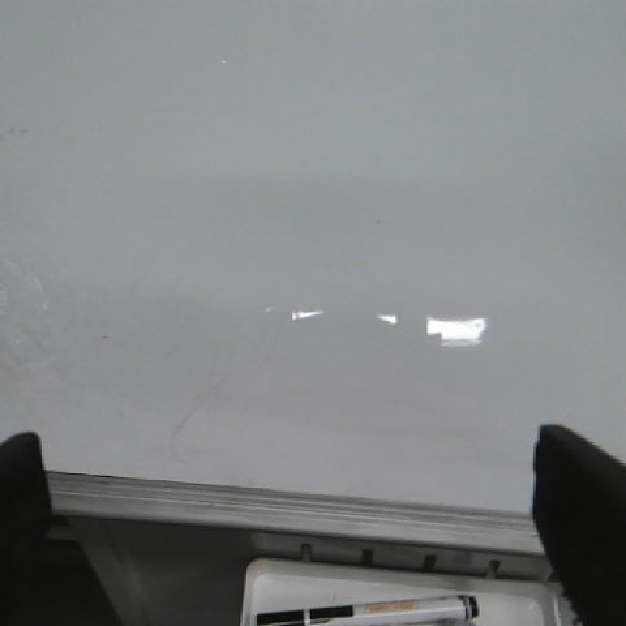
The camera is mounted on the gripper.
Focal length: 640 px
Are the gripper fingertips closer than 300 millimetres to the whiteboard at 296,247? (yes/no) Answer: yes
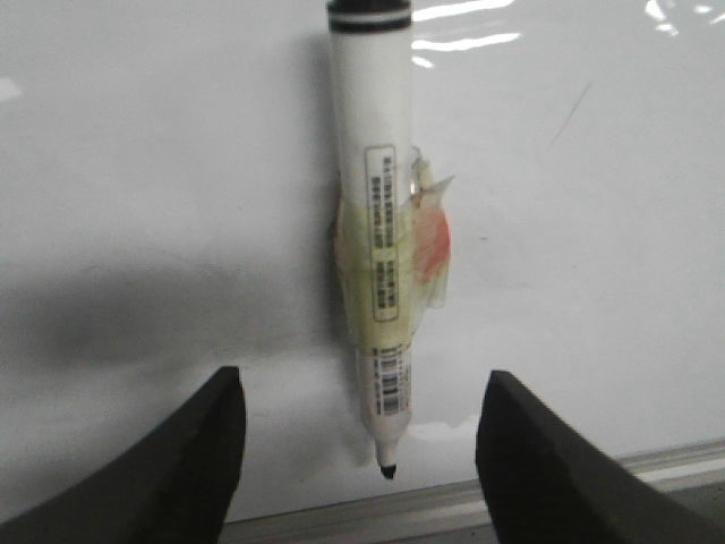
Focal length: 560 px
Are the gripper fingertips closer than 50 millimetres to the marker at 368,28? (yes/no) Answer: no
